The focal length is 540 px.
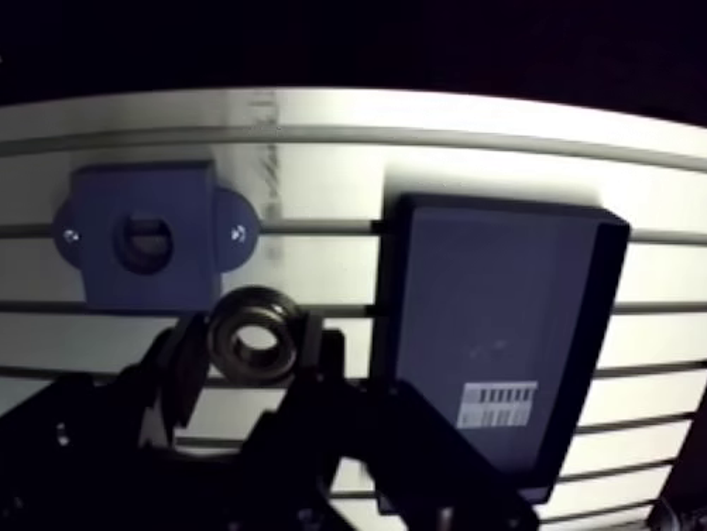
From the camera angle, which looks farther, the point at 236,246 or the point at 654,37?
the point at 654,37

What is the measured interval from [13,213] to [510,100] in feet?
0.947

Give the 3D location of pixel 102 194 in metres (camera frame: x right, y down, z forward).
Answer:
(-0.126, -0.036, 0.250)

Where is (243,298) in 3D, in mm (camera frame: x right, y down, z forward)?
(-36, 11, 174)

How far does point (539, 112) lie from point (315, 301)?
16.4 centimetres

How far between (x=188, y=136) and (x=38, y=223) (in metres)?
0.109

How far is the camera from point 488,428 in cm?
34.2

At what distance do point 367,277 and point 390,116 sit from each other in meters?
0.090

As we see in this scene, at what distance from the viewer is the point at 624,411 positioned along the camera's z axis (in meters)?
0.358

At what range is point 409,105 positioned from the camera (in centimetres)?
26.8

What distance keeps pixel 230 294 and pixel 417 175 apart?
0.140 meters

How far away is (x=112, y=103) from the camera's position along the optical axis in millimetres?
255

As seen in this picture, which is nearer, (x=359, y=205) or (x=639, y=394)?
(x=359, y=205)

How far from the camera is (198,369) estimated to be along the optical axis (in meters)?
0.162

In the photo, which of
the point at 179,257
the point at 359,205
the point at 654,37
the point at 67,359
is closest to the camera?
the point at 179,257

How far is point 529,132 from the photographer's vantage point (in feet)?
0.909

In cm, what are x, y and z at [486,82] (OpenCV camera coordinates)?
(26.9, -37.2, 103.2)

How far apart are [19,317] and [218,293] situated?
143 mm

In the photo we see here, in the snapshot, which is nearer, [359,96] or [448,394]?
[359,96]

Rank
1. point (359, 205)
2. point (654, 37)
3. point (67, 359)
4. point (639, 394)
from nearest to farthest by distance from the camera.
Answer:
point (359, 205)
point (67, 359)
point (639, 394)
point (654, 37)

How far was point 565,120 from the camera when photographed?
27.6 cm

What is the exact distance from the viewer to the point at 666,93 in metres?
1.032

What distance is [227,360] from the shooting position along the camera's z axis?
0.176 meters
